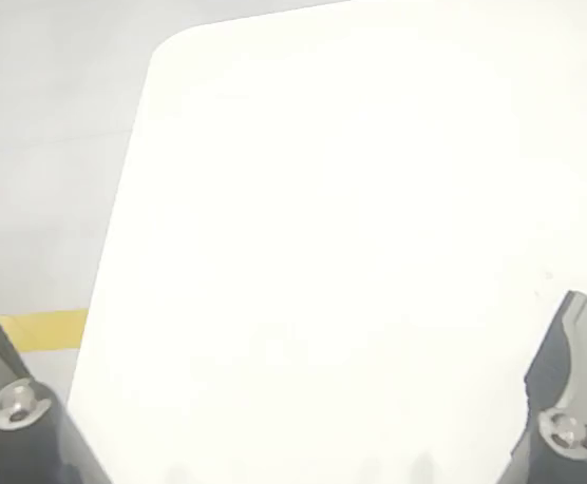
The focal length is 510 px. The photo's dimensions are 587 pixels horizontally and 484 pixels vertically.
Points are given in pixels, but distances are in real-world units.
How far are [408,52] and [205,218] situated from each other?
243 mm

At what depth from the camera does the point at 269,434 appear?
27.6 cm

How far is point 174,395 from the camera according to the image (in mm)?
300

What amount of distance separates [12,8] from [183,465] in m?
2.700

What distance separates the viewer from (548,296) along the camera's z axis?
29.7 centimetres

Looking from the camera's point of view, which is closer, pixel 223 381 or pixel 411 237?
pixel 223 381

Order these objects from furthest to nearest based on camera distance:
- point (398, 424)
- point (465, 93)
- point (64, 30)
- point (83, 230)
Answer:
point (64, 30) → point (83, 230) → point (465, 93) → point (398, 424)

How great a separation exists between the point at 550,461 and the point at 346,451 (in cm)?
20.7

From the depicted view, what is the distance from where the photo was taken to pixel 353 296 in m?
0.320

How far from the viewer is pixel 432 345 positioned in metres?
0.291

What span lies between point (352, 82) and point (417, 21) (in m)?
0.105

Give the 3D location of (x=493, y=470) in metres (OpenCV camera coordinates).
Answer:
(0.101, 0.115, 0.245)

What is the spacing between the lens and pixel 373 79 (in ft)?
1.474

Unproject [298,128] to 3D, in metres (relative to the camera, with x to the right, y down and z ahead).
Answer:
(0.004, -0.094, 0.427)

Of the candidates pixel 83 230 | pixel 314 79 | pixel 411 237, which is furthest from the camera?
pixel 83 230

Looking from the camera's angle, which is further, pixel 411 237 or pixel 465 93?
pixel 465 93

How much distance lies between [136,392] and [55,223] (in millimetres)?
1287

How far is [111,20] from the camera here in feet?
6.911

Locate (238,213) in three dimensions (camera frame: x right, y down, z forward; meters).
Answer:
(-0.041, -0.021, 0.381)

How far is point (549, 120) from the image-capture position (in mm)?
383

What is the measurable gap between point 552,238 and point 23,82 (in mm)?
2100

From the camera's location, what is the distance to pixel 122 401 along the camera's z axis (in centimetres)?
30.3

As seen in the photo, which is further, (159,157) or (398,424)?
(159,157)
